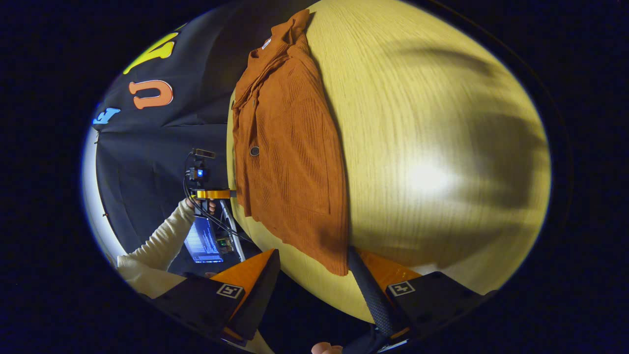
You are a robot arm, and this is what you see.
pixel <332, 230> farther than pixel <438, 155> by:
7 centimeters.
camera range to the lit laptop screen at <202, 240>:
98 centimeters.
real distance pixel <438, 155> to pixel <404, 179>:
3 centimeters.
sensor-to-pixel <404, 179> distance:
10 centimeters.
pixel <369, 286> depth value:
7 centimeters.
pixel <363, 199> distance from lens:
13 centimeters.
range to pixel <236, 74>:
50 centimeters.
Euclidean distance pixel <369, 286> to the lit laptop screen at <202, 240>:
143 centimeters.
